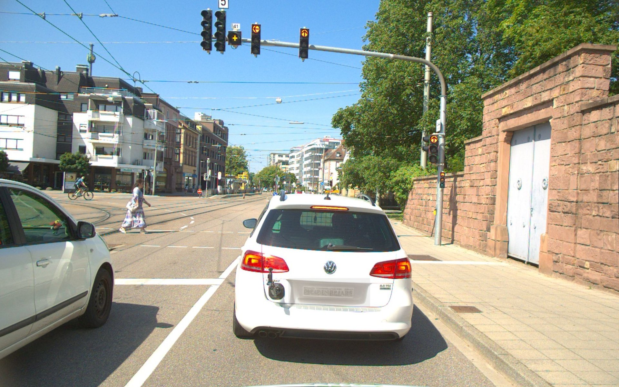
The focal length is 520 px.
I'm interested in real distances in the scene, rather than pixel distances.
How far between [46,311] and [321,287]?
2.26 metres

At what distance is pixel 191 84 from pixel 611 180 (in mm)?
17229

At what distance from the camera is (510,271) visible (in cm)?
988

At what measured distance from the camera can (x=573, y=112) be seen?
30.1 feet

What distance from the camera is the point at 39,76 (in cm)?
7044

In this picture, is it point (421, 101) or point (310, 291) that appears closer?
point (310, 291)

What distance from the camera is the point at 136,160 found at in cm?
7307

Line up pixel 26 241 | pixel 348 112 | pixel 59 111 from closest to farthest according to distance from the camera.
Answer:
pixel 26 241, pixel 348 112, pixel 59 111

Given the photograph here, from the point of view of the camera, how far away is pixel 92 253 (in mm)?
5252

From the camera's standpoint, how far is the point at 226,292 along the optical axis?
7449 mm

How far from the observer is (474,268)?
10.2 meters

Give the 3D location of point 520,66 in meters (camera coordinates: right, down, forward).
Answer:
(6.49, -3.72, 16.42)

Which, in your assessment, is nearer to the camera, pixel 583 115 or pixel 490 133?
pixel 583 115

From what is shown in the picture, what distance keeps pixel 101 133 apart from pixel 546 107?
6938cm

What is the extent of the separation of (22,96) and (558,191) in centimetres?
6959

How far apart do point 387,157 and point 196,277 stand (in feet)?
106

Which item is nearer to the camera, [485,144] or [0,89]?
[485,144]

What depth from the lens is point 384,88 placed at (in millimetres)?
23872

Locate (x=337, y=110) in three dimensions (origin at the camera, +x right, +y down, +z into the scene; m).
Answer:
(1.30, -4.25, 29.12)

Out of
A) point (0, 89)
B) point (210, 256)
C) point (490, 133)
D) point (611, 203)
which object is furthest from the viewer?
point (0, 89)

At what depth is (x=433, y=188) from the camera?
62.5 ft

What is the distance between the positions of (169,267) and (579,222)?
7.33 metres

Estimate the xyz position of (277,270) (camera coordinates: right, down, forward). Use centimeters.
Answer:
(-33, 67, 456)
